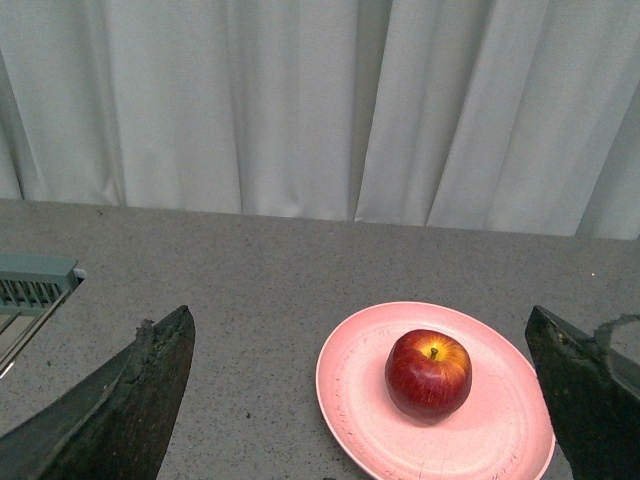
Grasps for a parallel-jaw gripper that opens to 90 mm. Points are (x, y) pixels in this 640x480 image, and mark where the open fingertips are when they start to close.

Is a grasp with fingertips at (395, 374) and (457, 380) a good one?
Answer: No

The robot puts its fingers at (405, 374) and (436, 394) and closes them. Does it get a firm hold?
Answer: No

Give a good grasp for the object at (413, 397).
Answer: [[381, 360], [475, 395]]

